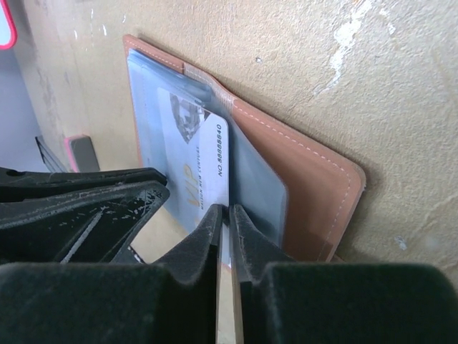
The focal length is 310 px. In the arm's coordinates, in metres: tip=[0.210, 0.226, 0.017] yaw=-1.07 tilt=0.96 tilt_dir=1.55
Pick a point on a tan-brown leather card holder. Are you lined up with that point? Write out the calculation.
Tan-brown leather card holder: pixel (323, 178)
Spot straight below the gripper: (225, 208)
Error right in the image ≈ 0.046 m
Error up in the image ≈ 0.033 m
Image right, in the arm's axes = (cos(yaw), sin(yaw)) = (cos(-1.07), sin(-1.07)) = (0.480, -0.877)
Image up, in the arm's axes = (-sin(yaw), cos(yaw)) = (0.877, 0.480)
Move = error right * image right + error up * image up = 0.046 * (0.480, -0.877) + 0.033 * (0.877, 0.480) = (0.051, -0.025) m
New position = tip + move = (0.210, 0.226) + (0.051, -0.025) = (0.261, 0.201) m
Length of the move = sqrt(0.051^2 + (-0.025)^2) = 0.057 m
Lined up (within 0.02 m)? 0.057 >= 0.02, so no
